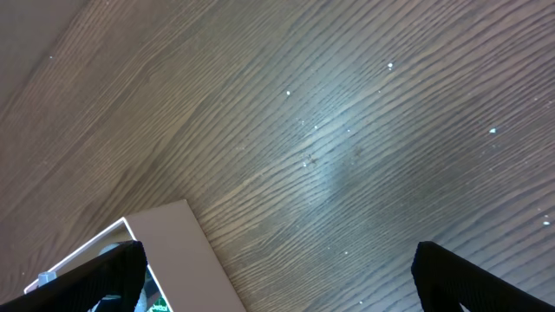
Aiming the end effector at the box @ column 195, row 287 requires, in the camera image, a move down.
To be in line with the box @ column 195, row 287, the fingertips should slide 8.8 centimeters left.
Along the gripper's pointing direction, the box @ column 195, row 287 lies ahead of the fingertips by 14.7 centimeters.
